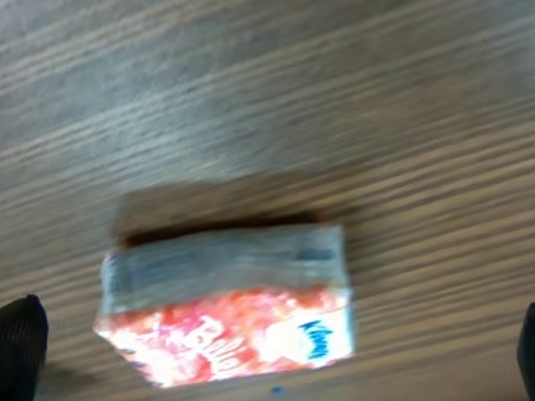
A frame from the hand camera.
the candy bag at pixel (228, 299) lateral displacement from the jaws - left: 1.5 cm
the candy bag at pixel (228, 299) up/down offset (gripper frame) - down: 2.4 cm
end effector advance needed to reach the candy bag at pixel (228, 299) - 3.3 cm
